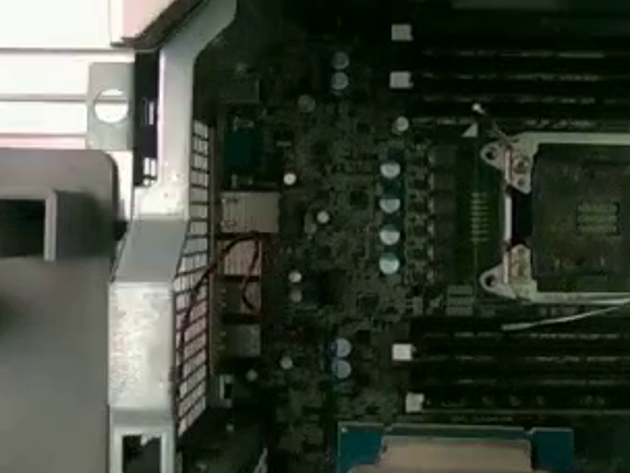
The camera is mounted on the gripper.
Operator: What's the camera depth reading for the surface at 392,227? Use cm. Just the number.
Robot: 35.6
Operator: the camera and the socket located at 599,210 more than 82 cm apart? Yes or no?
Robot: No.
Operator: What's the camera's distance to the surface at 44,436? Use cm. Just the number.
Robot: 38.8
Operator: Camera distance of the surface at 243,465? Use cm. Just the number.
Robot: 30.4
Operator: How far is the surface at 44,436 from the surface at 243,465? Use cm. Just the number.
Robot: 12.8
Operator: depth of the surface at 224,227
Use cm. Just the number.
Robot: 33.7
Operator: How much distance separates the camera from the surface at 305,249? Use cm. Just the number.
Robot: 36.4
